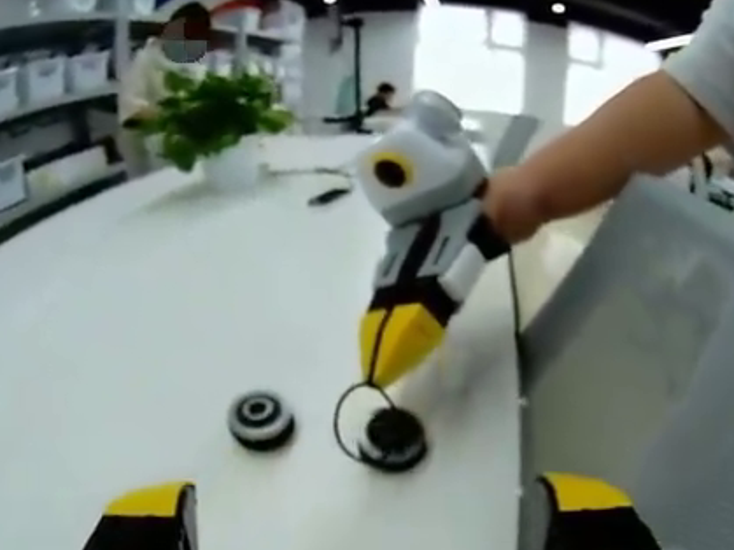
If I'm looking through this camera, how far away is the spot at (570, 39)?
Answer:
360.1cm
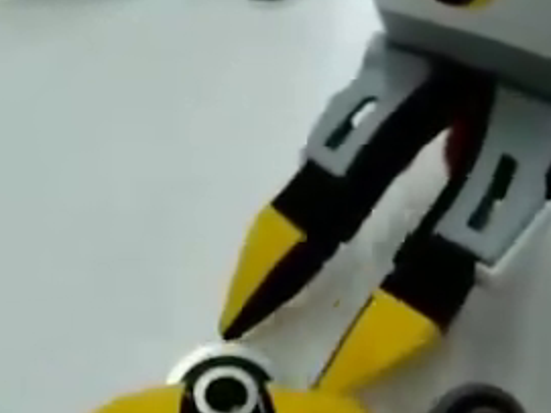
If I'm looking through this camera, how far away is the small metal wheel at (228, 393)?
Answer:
12.4cm
